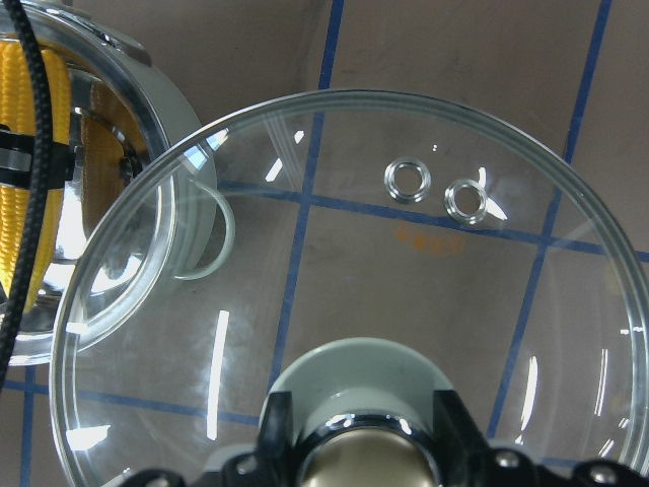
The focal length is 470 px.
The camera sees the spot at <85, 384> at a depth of 7.8 inches.
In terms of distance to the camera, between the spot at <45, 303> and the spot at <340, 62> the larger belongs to the spot at <340, 62>.
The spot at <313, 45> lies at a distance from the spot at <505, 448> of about 15.0 inches.
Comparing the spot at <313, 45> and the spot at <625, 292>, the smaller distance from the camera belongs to the spot at <625, 292>.
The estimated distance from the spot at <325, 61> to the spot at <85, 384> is 12.9 inches.
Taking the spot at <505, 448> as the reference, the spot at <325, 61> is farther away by 12.0 inches.
